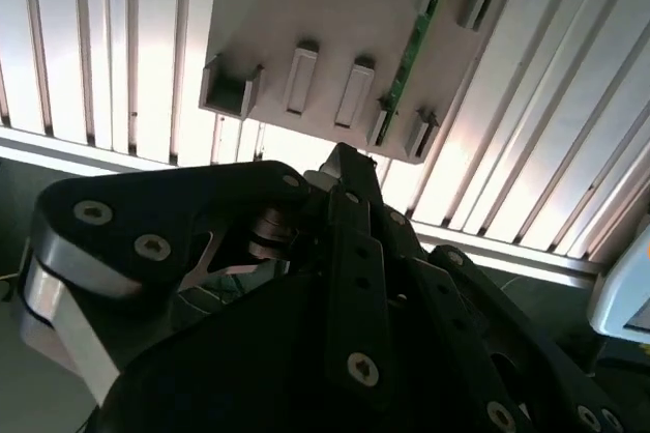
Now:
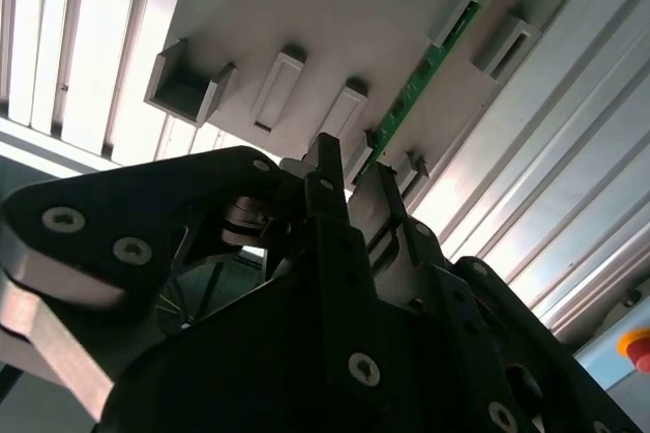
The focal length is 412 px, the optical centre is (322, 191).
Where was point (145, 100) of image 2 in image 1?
[199, 106]
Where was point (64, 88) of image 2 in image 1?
[134, 114]
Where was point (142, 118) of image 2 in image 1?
[198, 122]
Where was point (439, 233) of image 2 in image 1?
[462, 178]
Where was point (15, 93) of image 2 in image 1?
[98, 127]
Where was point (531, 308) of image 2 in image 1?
[564, 234]
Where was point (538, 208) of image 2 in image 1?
[547, 139]
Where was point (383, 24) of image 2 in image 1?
[375, 7]
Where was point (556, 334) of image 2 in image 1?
[593, 256]
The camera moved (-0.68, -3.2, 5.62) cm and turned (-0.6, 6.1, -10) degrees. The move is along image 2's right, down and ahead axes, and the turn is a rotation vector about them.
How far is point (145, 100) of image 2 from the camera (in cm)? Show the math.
In image 1: (199, 106)
Lens distortion: small
Corrected for the turn = (199, 106) rotated by (0.6, -6.1, 10) degrees = (167, 74)
Disparity in y = 74 - 100 = -26 px
Pixels from centre = 74 - 191 = -117 px
Depth = (focal length · move down - pixels from centre · move ahead) / disparity = (412 · (-3.2) - (-117) · 5.62) / (-26) = (-1318.4 - (-657.54)) / (-26) = -660.86 / (-26) = 25.4 cm
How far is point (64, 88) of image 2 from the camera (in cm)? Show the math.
In image 1: (134, 114)
Lens distortion: small
Corrected for the turn = (134, 114) rotated by (0.6, -6.1, 10) degrees = (96, 68)
Disparity in x = 96 - 64 = 32 px
Pixels from centre = 96 - 322 = -226 px
Depth = (focal length · move right - pixels from centre · move ahead) / disparity = (412 · (-0.68) - (-226) · 5.62) / 32 = (-280.16 - (-1270.12)) / 32 = 989.96 / 32 = 30.9 cm
